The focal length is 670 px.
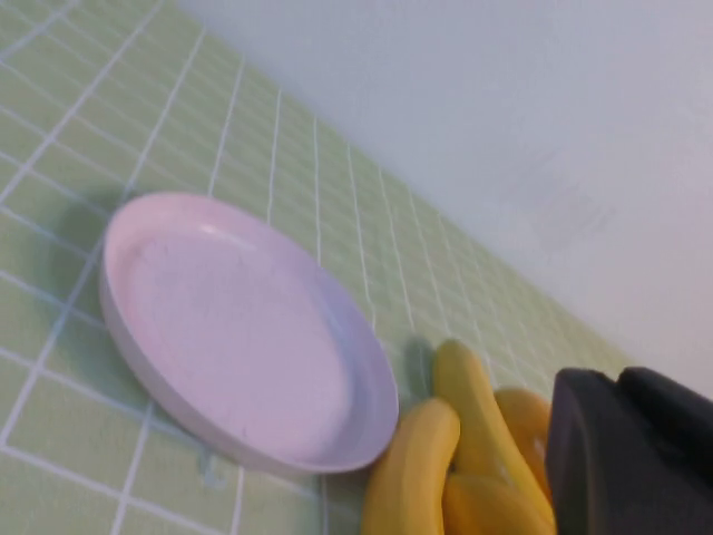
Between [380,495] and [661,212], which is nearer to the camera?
[380,495]

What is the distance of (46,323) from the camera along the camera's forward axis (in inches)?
11.24

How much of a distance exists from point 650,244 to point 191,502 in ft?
2.435

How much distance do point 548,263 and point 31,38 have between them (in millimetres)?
646

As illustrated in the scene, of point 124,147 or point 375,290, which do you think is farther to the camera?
point 375,290

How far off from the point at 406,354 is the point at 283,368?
143 millimetres

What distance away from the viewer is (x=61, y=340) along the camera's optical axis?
0.285m

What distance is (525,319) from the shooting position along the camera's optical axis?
757 millimetres

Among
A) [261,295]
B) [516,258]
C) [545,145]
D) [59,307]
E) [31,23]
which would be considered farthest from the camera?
[516,258]

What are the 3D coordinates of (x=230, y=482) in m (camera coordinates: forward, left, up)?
(0.293, 0.053, -0.089)

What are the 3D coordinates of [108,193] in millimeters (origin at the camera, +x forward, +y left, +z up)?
(382, 137, 47)

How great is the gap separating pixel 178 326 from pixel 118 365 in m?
0.047

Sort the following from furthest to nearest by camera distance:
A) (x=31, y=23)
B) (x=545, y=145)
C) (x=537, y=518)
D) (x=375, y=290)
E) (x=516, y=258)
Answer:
1. (x=516, y=258)
2. (x=545, y=145)
3. (x=375, y=290)
4. (x=31, y=23)
5. (x=537, y=518)

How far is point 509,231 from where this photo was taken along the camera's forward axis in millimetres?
847

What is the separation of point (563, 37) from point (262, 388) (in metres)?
0.548

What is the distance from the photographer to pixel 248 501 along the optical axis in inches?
11.57

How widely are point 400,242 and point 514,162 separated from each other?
22.1cm

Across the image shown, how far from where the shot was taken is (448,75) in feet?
2.414

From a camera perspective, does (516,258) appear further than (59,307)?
Yes

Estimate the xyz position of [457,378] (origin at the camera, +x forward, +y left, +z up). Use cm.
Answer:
(46.4, -7.2, -7.0)

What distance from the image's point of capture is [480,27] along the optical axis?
0.707 m

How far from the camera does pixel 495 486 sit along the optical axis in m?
0.356

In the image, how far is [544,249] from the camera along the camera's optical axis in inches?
33.92
